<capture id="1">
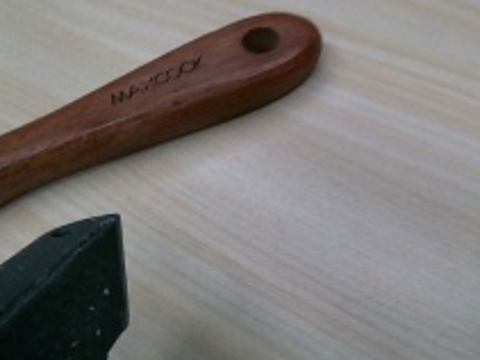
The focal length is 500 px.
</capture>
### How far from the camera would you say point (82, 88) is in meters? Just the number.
0.154

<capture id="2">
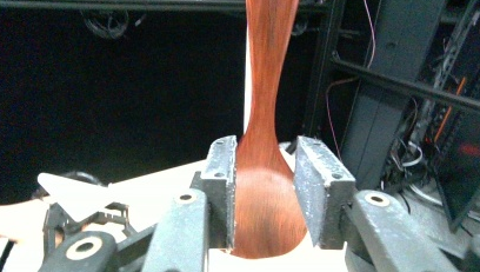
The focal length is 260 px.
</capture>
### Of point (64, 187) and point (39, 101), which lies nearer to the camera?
point (64, 187)

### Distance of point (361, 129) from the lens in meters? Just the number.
1.359

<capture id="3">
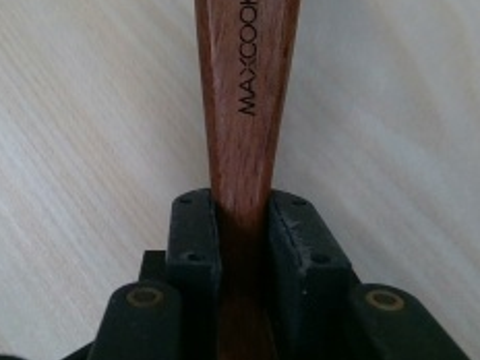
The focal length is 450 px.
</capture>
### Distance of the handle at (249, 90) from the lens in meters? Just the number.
0.089

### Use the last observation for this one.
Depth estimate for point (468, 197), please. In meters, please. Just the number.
0.136

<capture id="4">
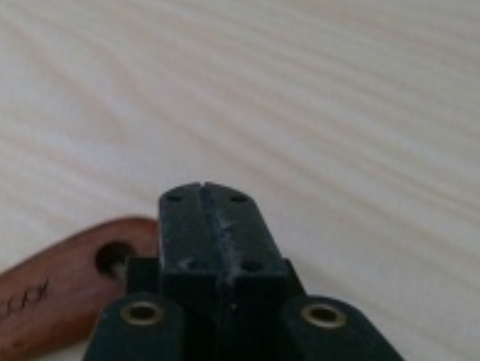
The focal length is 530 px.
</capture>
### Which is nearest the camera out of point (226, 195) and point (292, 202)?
point (226, 195)

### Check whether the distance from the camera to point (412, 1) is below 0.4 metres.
Yes.

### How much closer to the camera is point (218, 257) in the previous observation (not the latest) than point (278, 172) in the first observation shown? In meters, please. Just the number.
0.054

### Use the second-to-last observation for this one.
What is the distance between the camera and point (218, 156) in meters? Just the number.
0.092

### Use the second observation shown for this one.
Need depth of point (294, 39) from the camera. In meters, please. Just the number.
1.261

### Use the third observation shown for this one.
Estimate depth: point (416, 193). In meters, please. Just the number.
0.135

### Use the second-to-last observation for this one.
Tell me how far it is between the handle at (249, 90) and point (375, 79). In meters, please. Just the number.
0.063

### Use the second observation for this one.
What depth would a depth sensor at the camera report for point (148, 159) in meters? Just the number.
1.211

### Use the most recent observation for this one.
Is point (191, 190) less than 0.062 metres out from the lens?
No.

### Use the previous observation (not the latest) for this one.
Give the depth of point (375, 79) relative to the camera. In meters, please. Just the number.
0.138

